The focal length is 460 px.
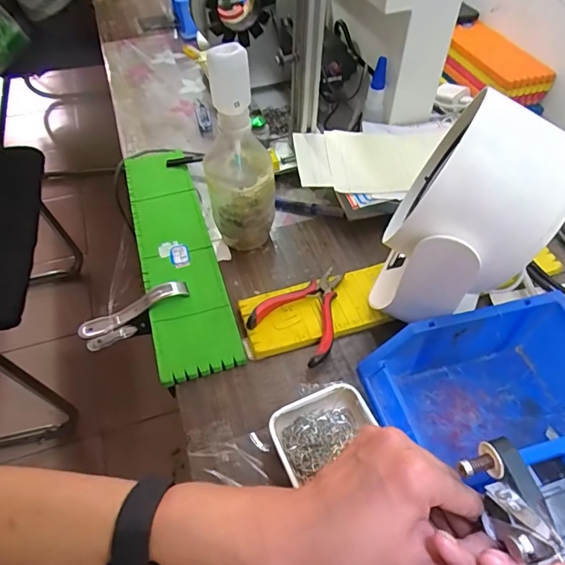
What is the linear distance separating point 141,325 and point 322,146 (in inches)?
11.93

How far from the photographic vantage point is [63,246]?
1.421 meters

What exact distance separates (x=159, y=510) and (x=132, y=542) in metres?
0.022

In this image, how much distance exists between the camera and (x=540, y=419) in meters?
0.397

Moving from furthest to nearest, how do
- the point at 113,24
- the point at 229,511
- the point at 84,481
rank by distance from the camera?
the point at 113,24
the point at 84,481
the point at 229,511

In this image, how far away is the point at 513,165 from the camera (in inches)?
12.72

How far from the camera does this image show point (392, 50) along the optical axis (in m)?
0.530

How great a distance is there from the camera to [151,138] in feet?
2.343

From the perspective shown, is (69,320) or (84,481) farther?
(69,320)

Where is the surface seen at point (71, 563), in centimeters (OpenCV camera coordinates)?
(-12.3, 16.4, 26.7)

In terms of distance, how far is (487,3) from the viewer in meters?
0.704

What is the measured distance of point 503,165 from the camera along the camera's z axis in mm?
323

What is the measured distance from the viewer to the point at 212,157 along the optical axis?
496mm

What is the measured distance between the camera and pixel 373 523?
236 mm

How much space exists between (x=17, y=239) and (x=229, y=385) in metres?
0.773

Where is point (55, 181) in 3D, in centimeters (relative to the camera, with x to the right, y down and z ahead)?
(-94.5, -42.1, 189.3)

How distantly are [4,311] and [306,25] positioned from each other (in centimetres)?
67.8

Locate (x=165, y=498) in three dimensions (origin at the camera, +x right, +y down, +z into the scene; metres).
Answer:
(-0.069, 0.127, 0.270)

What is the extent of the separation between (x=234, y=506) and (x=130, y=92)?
791mm

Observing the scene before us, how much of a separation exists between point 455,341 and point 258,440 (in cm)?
19.1

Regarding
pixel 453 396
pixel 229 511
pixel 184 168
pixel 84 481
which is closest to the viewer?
pixel 229 511

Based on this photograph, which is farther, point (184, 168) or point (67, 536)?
point (184, 168)

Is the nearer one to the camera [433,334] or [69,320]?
[433,334]
